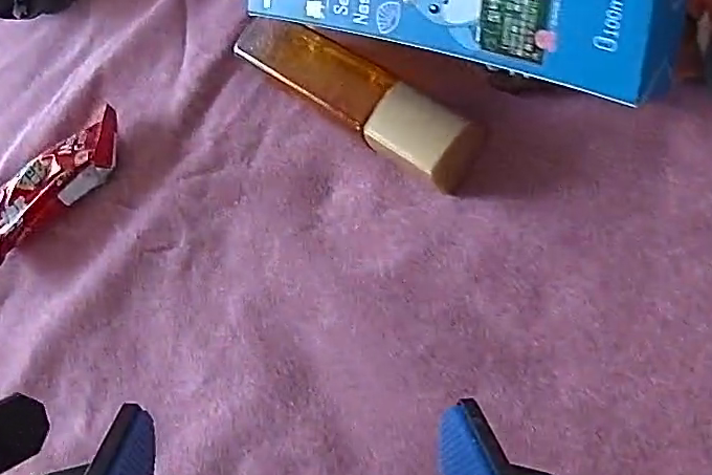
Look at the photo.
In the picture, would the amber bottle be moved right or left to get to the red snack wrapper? left
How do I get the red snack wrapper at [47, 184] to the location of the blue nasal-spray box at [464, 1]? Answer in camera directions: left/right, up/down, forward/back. 189 mm right, then 46 mm up, then 133 mm back
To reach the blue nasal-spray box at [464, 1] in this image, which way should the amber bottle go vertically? up
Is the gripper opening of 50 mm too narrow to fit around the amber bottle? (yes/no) no
